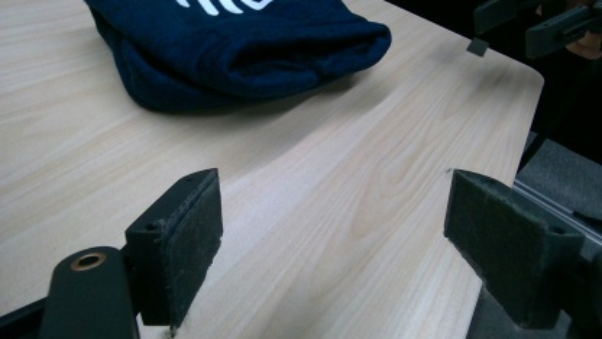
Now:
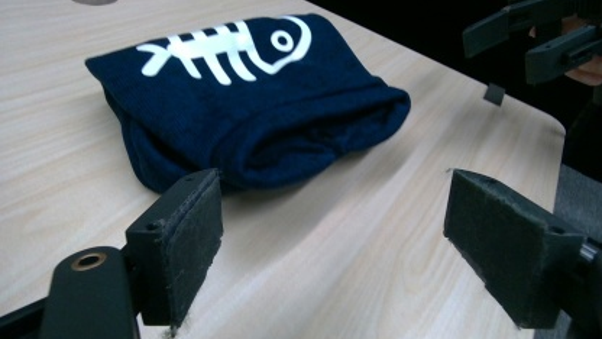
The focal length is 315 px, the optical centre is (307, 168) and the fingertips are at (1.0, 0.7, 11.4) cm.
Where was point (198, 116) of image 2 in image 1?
[186, 34]
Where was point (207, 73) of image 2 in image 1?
[195, 3]
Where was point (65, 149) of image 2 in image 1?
[59, 72]
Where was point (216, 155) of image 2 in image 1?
[202, 61]
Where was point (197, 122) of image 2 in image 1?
[185, 38]
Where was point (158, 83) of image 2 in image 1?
[147, 5]
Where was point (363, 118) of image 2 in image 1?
[345, 48]
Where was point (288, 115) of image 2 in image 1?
[272, 32]
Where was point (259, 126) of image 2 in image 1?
[243, 37]
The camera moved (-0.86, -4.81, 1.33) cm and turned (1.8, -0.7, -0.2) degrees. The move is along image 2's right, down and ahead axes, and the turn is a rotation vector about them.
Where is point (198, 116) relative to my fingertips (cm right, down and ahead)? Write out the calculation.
Same point in image 1: (186, 34)
Lens distortion: small
Corrected for the turn = (186, 34) rotated by (-1.8, 0.7, 0.2) degrees = (192, 46)
Disparity in y = 46 - 116 = -70 px
Pixels from centre = 46 - 168 = -122 px
Depth = (focal length · move down - pixels from centre · move ahead) / disparity = (315 · (-4.81) - (-122) · 1.33) / (-70) = (-1515.15 - (-162.26)) / (-70) = -1352.89 / (-70) = 19.3 cm
Right of the camera = (x - centre x) · depth / focal length = (198 - 307) · 19.3 / 315 = -6.7 cm
Down from the camera = (y - centre y) · depth / focal length = (116 - 168) · 19.3 / 315 = -3.2 cm
Offset = (right, down, depth) - fingertips = (-6.7, -3.2, 19.3) - (1.0, 0.7, 11.4) = (-7.7, -3.9, 7.9) cm
Between the fingers? no
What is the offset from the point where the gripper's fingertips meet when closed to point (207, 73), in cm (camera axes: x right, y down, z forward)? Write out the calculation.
Same point in image 1: (195, 3)
Lens distortion: small
Corrected for the turn = (195, 3) rotated by (-1.8, 0.7, 0.2) degrees = (202, 16)
Disparity in y = 16 - 73 = -57 px
Pixels from centre = 16 - 168 = -152 px
Depth = (focal length · move down - pixels from centre · move ahead) / disparity = (315 · (-4.81) - (-152) · 1.33) / (-57) = (-1515.15 - (-202.16)) / (-57) = -1312.99 / (-57) = 23.0 cm
Right of the camera = (x - centre x) · depth / focal length = (207 - 307) · 23.0 / 315 = -7.3 cm
Down from the camera = (y - centre y) · depth / focal length = (73 - 168) · 23.0 / 315 = -6.9 cm
Offset = (right, down, depth) - fingertips = (-7.3, -6.9, 23.0) - (1.0, 0.7, 11.4) = (-8.3, -7.6, 11.6) cm
Between the fingers? no
